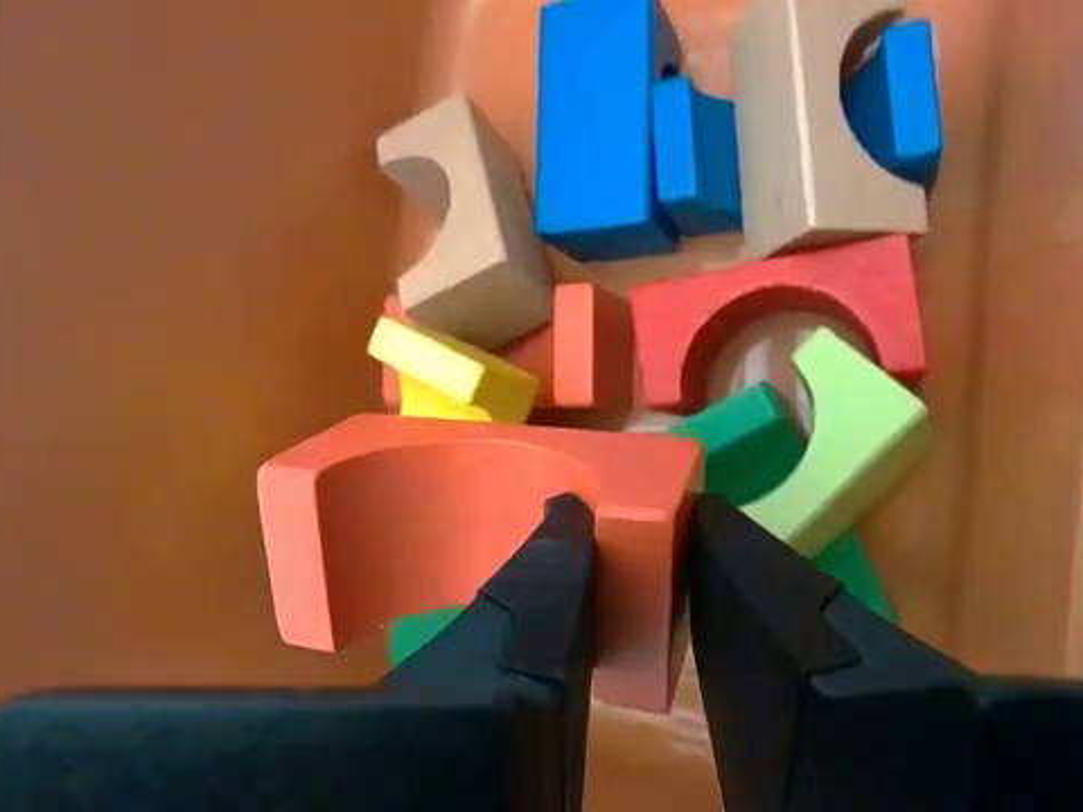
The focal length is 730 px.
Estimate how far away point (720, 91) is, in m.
0.196
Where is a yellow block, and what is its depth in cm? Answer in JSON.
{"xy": [461, 384], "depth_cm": 15.9}
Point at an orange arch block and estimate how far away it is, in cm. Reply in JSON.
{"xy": [400, 499], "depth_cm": 11.6}
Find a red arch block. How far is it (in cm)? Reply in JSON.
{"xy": [847, 283], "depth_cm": 15.3}
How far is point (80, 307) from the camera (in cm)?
15.6
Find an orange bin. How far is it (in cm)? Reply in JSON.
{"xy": [186, 235], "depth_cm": 17.4}
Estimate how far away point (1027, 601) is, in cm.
10.9
